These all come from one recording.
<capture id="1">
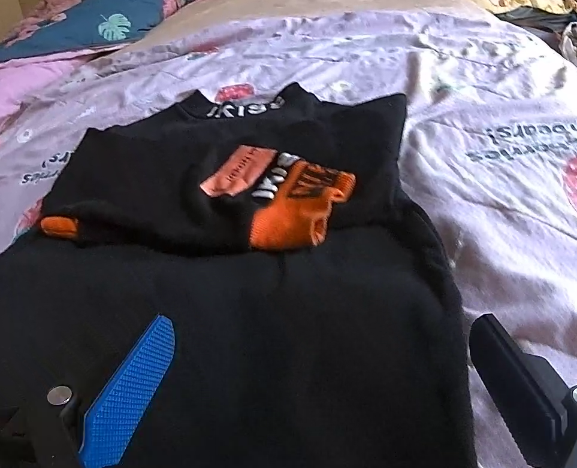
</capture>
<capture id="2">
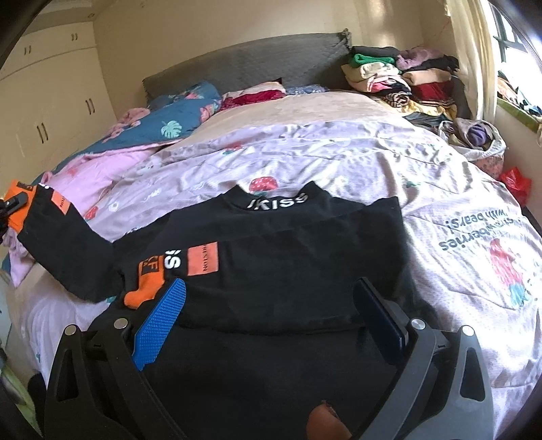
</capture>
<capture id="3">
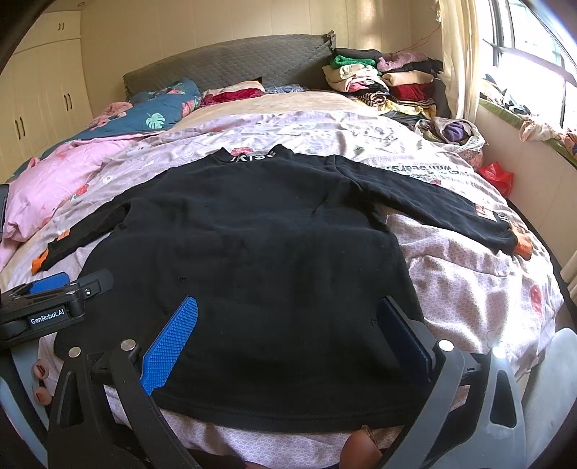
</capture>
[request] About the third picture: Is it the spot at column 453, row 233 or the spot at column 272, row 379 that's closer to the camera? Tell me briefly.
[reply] The spot at column 272, row 379 sits closer.
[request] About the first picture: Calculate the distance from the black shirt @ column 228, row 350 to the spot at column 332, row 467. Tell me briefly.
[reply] About 8.8 centimeters.
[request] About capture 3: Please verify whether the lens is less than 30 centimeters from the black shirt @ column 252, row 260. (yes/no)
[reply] yes
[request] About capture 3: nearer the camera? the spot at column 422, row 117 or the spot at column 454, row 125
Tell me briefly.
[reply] It's the spot at column 454, row 125.
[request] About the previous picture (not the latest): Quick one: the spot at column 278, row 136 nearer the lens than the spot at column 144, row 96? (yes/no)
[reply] yes
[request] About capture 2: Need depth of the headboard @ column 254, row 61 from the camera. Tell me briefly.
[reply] Maybe 148.1 centimeters.
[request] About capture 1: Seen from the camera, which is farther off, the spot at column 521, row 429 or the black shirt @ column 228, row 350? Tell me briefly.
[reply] It's the black shirt @ column 228, row 350.
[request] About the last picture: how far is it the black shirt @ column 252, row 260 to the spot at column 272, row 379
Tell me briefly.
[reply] Approximately 12.1 centimeters.
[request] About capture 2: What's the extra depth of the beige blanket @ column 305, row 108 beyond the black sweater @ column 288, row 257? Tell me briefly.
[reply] My estimate is 72.3 centimeters.
